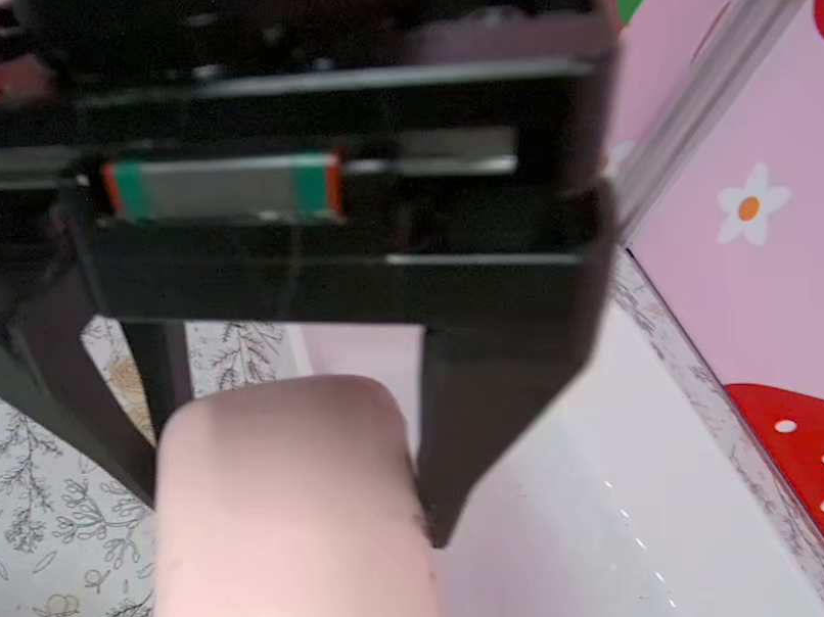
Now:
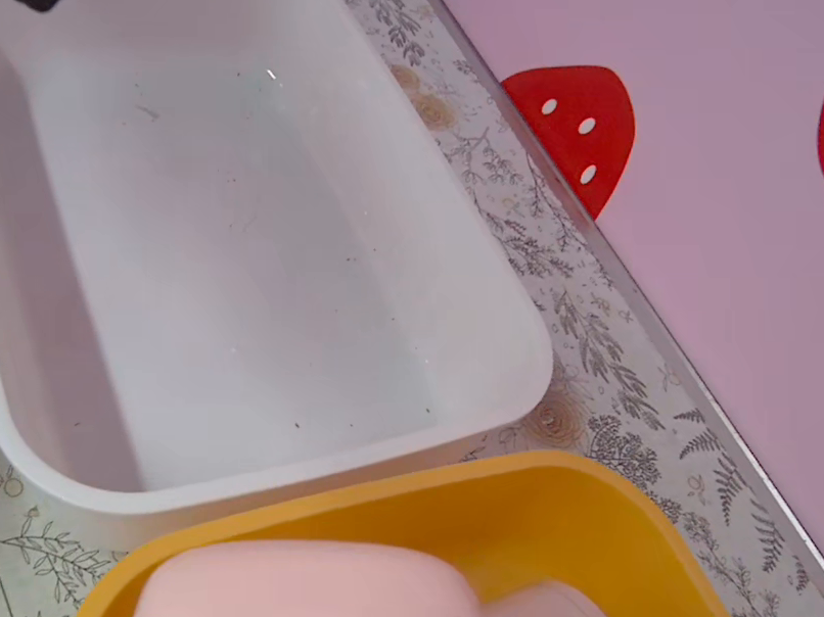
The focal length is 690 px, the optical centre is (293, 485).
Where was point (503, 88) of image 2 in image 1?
[730, 395]
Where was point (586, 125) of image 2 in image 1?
out of view
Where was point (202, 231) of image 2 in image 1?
[505, 555]
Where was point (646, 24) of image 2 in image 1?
out of view
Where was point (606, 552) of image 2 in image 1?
out of view
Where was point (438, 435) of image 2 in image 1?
out of view
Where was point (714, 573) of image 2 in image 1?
out of view
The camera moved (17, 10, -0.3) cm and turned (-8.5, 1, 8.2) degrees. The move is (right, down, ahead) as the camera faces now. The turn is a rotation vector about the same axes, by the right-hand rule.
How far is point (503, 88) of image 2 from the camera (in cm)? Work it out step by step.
In image 1: (730, 395)
Lens distortion: small, but non-square pixels can throw off triangulation
Estimated depth ≈ 59.5 cm
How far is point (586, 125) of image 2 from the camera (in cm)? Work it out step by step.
In image 1: out of view, so can't triangulate
Estimated depth ≈ 52.2 cm
